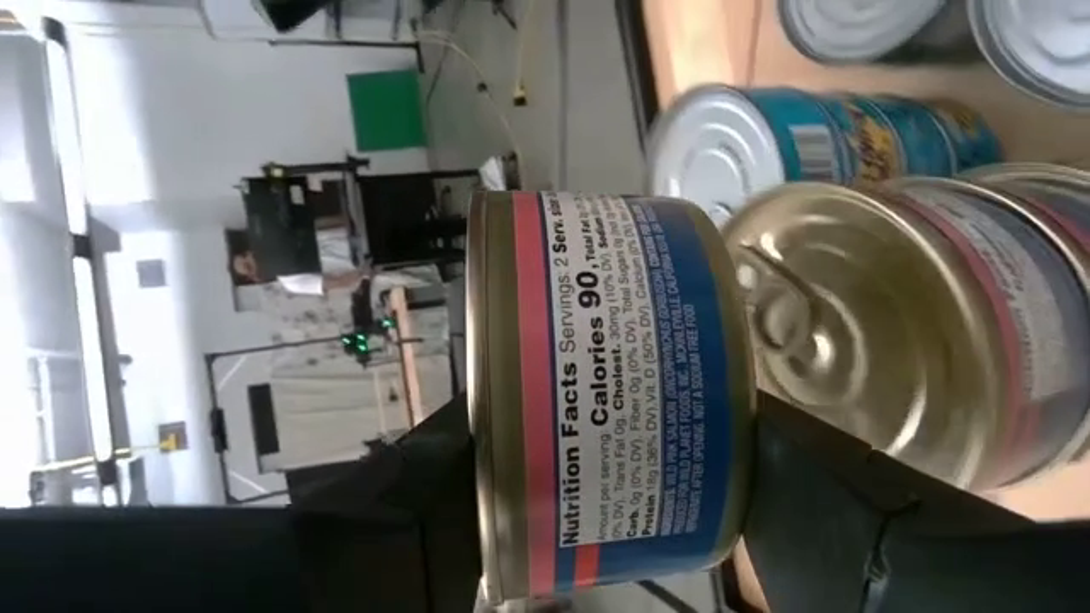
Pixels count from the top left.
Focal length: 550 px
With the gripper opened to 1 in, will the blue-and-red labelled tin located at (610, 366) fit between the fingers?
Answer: No
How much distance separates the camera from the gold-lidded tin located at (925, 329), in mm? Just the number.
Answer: 108
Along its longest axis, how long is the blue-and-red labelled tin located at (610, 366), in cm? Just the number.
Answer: 6.4
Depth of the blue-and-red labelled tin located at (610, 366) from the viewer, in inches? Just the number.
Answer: 3.1
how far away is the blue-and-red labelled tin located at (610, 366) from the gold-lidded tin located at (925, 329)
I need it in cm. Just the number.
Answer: 7.2
